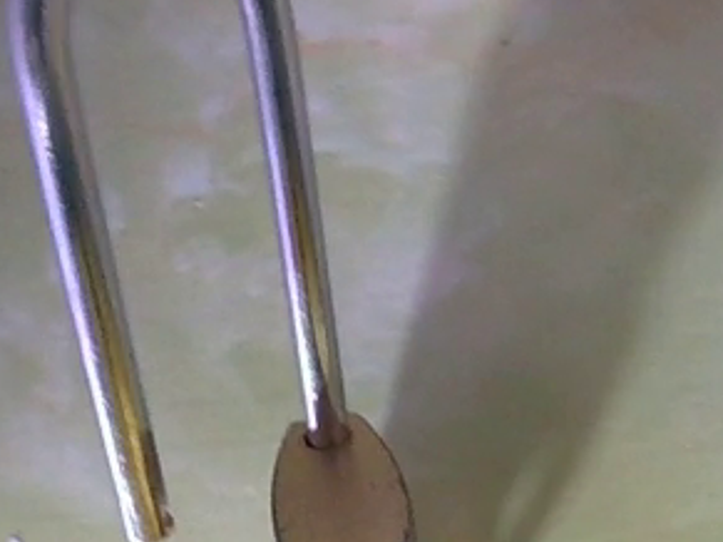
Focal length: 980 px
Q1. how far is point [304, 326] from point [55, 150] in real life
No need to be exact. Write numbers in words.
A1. Three centimetres

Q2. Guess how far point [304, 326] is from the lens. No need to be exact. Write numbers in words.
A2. Nine centimetres

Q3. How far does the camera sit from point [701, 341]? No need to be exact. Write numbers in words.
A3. Eleven centimetres

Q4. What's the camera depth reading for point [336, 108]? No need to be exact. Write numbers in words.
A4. Eleven centimetres

